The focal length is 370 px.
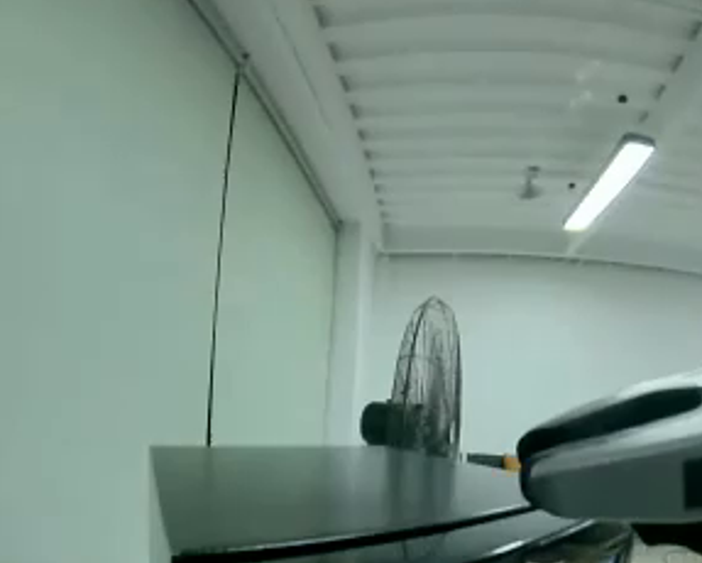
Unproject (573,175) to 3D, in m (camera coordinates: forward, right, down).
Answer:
(2.837, 1.709, -0.894)

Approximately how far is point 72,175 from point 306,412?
1.92m

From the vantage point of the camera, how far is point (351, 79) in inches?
88.72

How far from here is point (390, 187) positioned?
10.968ft

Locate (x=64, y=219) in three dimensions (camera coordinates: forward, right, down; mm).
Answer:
(728, -636, -184)

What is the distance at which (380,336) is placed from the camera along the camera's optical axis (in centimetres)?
387.6

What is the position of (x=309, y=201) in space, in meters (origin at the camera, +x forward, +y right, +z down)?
(2.576, -0.271, -0.541)

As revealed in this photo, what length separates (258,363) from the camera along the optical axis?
163.8cm

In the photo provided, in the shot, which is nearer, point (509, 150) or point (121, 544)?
point (121, 544)

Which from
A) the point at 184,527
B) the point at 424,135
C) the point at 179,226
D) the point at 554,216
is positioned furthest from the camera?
the point at 554,216

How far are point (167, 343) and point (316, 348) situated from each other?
1.57m

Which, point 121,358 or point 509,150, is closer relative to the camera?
point 121,358

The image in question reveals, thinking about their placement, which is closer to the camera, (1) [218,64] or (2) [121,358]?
(2) [121,358]

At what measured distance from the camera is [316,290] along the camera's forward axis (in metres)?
2.61

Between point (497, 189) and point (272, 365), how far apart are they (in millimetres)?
2469

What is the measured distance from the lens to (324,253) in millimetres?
2882

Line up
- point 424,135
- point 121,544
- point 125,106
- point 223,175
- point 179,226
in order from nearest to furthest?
1. point 121,544
2. point 125,106
3. point 179,226
4. point 223,175
5. point 424,135

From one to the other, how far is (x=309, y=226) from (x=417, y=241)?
174.6cm

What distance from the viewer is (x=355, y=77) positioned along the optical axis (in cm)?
222.8

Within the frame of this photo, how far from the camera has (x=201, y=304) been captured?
124.5 centimetres

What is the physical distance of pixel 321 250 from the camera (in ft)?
9.20

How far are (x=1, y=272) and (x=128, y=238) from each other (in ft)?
1.27

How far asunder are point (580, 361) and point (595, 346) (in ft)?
0.73
